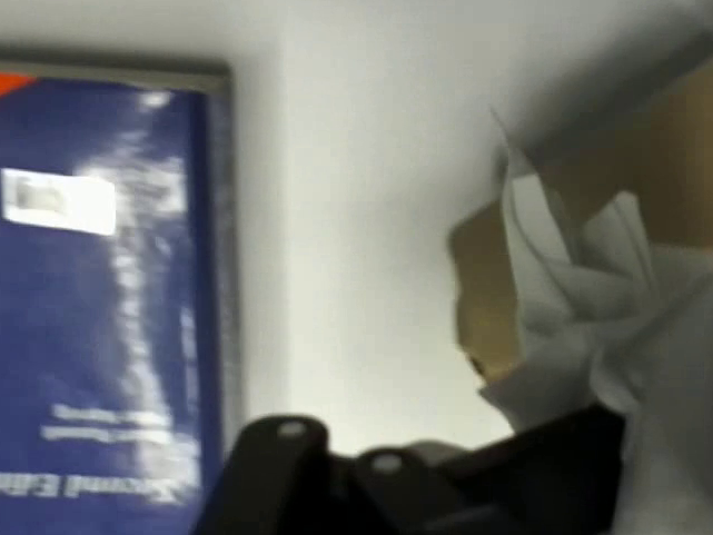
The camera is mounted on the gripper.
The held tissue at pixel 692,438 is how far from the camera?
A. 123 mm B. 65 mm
A
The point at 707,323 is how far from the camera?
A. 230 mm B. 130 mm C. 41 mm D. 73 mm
B
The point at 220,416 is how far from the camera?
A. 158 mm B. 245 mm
B
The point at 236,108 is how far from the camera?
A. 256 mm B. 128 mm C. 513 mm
A
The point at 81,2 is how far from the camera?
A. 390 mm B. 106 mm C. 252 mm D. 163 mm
C
